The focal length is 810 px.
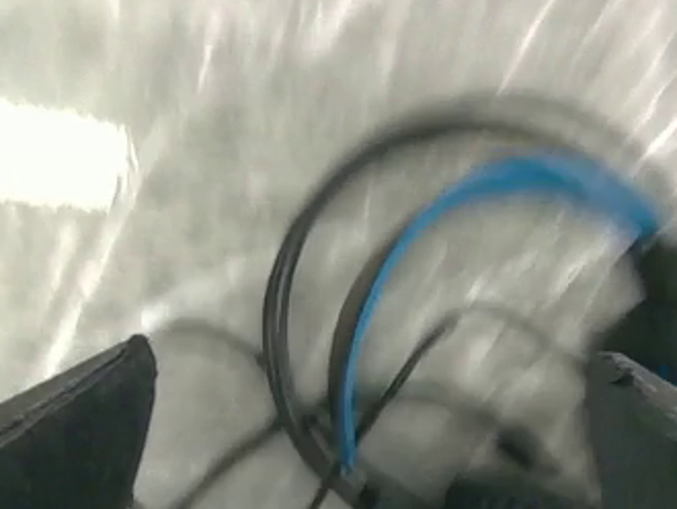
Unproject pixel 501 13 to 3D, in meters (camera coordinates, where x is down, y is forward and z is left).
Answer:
(-0.106, 0.350, -0.072)

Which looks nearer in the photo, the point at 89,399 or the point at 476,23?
the point at 89,399

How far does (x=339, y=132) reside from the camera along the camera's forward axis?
0.33 m

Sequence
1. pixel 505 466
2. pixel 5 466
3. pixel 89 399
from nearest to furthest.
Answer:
1. pixel 5 466
2. pixel 89 399
3. pixel 505 466

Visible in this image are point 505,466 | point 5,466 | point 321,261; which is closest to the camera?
point 5,466

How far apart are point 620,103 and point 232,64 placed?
0.584 ft

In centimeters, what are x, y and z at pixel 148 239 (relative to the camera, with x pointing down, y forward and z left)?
(-0.6, 31.4, 7.2)

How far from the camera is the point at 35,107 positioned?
0.30 meters

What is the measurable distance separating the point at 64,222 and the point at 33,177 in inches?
0.76

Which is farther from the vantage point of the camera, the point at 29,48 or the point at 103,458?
the point at 29,48

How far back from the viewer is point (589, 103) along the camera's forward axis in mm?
361

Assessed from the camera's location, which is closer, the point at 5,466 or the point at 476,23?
the point at 5,466

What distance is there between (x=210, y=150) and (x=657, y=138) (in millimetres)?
208

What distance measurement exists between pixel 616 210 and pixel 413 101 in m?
0.10

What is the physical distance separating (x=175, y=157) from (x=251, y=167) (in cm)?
2.9

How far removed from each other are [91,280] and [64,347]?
0.03 meters

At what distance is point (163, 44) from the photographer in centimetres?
31.4

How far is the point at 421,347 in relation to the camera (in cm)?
34.2

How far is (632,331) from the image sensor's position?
32.1cm

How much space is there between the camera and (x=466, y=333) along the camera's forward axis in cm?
34.8

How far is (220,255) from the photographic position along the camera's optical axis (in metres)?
0.32

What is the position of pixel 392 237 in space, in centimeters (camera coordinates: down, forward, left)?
(-0.7, 33.8, -2.3)

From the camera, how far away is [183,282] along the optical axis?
317 mm
